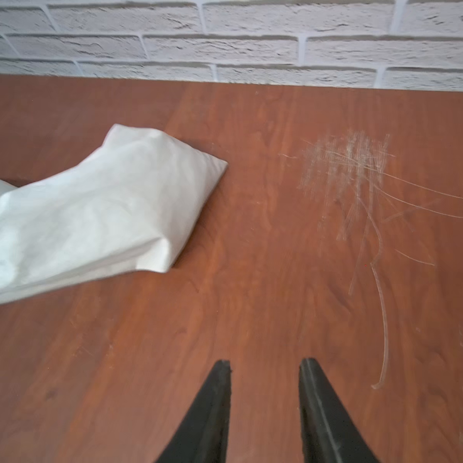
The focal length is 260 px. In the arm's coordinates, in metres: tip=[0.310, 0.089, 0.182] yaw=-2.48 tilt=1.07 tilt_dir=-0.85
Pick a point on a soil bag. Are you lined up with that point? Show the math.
Soil bag: pixel (90, 217)
Where the gripper would land if lowered straight down: (287, 402)
Offset right in the picture: about -0.205 m
Offset up in the picture: about 0.156 m
Picture right, in the arm's axes = (cos(yaw), sin(yaw)) = (cos(-2.48), sin(-2.48)) = (-0.789, -0.614)
Picture up, in the arm's axes = (-sin(yaw), cos(yaw)) = (0.614, -0.789)
Move = offset right * picture right + offset up * picture up = -0.205 * (-0.789, -0.614) + 0.156 * (0.614, -0.789) = (0.258, 0.003) m
Goal = tip + move = (0.310, 0.089) + (0.258, 0.003) = (0.568, 0.092) m
Distance to move = sqrt(0.258^2 + 0.003^2) = 0.258 m
Lined up (within 0.02 m)? 0.258 >= 0.02, so no
